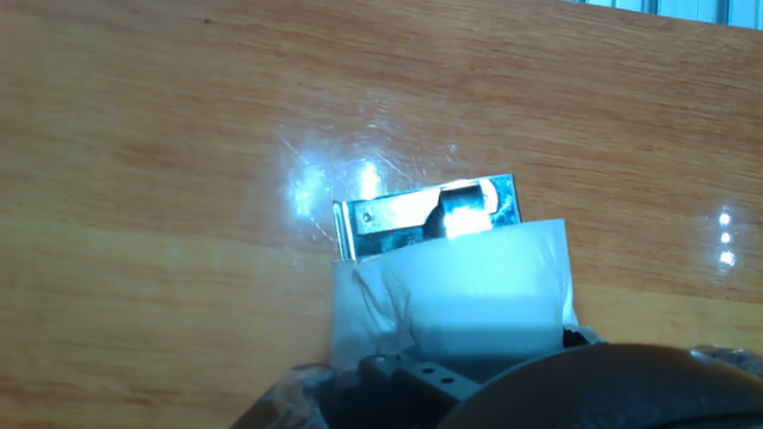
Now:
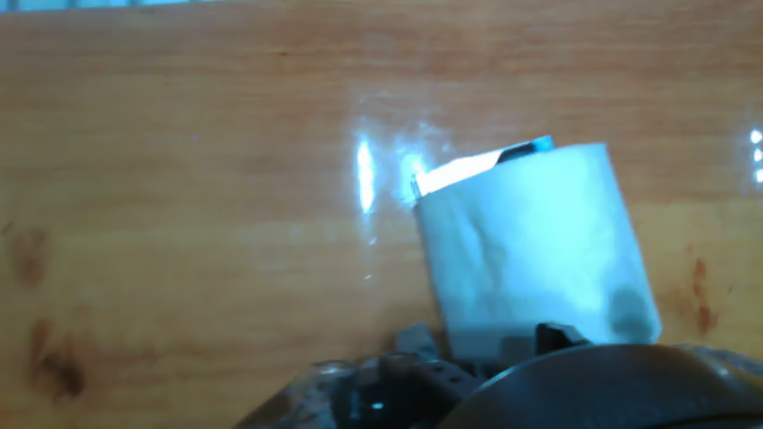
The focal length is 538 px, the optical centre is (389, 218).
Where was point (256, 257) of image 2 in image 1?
[121, 271]
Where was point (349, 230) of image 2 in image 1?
[248, 255]
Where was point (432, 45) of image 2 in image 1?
[391, 47]
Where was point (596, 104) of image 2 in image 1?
[574, 153]
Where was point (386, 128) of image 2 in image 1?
[317, 136]
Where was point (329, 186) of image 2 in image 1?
[232, 196]
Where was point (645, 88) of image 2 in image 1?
[634, 146]
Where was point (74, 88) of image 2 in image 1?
out of view
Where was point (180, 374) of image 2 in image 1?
out of view
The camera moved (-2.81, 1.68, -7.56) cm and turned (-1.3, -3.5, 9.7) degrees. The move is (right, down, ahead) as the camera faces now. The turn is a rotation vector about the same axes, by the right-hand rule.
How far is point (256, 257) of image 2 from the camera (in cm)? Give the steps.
Same point in image 1: (121, 271)
Lens distortion: small
Without the rotation = (121, 271) rotated by (1.3, 3.5, -9.7) degrees = (173, 298)
Parallax in x = 173 - 256 = -83 px
Pixels from centre = 173 - 389 = -216 px
Depth = (focal length * move right - pixels from centre * move ahead) / parallax = (538 * (-2.81) - (-216) * (-7.56)) / (-83) = (-1511.78 - 1632.96) / (-83) = -3144.74 / (-83) = 37.9 cm
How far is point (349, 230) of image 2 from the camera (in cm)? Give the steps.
Same point in image 1: (248, 255)
Lens distortion: small
Without the rotation = (248, 255) rotated by (1.3, 3.5, -9.7) degrees = (290, 263)
Parallax in x = 290 - 349 = -59 px
Pixels from centre = 290 - 389 = -99 px
Depth = (focal length * move right - pixels from centre * move ahead) / parallax = (538 * (-2.81) - (-99) * (-7.56)) / (-59) = (-1511.78 - 748.44) / (-59) = -2260.22 / (-59) = 38.3 cm
